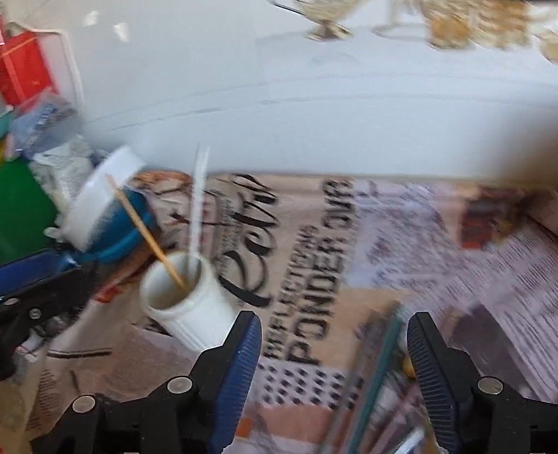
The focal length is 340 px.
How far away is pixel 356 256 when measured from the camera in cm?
44.0

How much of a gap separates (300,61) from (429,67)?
16.2 cm

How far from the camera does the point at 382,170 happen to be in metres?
0.474

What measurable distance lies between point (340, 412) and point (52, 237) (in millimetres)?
489

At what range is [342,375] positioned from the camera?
0.329 meters

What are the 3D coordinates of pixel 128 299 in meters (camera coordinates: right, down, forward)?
(-0.239, 0.110, 0.486)

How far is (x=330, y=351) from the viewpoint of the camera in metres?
0.353

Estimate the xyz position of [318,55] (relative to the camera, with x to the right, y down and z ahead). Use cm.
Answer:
(4.2, -21.5, 38.4)

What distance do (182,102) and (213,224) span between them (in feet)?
0.675

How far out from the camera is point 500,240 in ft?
1.292

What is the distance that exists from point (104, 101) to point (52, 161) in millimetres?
162

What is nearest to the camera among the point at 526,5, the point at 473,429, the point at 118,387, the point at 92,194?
the point at 473,429

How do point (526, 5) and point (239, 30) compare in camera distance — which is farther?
point (239, 30)

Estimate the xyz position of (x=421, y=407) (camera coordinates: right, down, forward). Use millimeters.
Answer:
(136, 180, 279)

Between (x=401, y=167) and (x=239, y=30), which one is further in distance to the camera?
(x=401, y=167)

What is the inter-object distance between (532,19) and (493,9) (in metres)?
0.051

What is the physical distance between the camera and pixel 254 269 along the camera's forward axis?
46.9cm

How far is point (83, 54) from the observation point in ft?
1.506

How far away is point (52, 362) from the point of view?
426 mm

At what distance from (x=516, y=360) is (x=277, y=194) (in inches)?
16.33

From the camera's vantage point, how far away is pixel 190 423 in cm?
6.8

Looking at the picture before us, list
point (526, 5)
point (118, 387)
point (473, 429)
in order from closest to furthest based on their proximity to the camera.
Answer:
1. point (473, 429)
2. point (526, 5)
3. point (118, 387)

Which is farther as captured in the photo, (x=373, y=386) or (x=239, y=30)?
(x=239, y=30)
